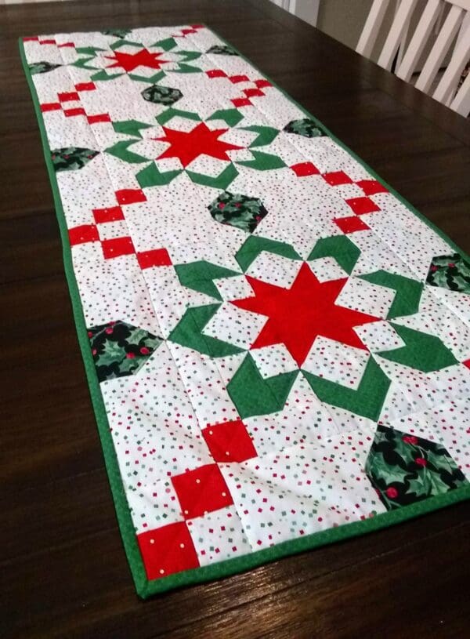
To grasp the red patchwork square located at <201, 491>, the gripper must open about 1.8 in.
Judging from the image, the red star motif located at <302, 313> is about 6.1 in long.
